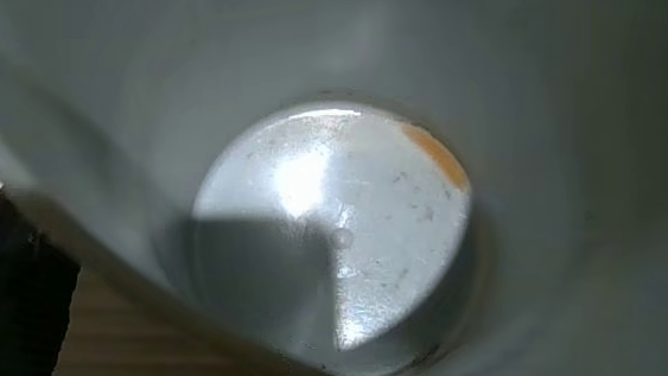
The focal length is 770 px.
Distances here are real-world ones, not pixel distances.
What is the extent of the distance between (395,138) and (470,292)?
4.6 cm

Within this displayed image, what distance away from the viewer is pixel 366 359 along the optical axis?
0.136 meters

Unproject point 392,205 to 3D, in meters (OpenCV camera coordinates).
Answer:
(0.011, 0.004, 0.151)

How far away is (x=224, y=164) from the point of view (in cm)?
17.9

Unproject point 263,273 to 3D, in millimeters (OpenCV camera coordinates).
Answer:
(-13, 16, 141)

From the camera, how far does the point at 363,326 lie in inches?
5.45

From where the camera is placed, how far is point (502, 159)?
0.541ft

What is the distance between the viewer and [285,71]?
0.581 feet

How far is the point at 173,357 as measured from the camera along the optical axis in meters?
0.143

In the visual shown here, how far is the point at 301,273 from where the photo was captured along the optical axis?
141 millimetres

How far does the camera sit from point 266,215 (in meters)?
0.154

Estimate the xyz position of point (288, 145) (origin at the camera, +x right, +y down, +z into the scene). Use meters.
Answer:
(-0.010, -0.010, 0.181)

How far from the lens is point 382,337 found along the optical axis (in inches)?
5.43
